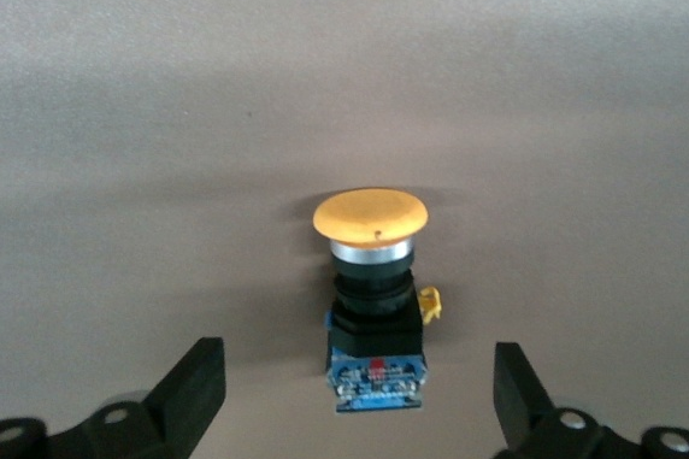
The button at (372,301) is the target. How far do I shift sideways and vertically to align? Answer in mm.
Answer: right: 5 mm, up: 26 mm
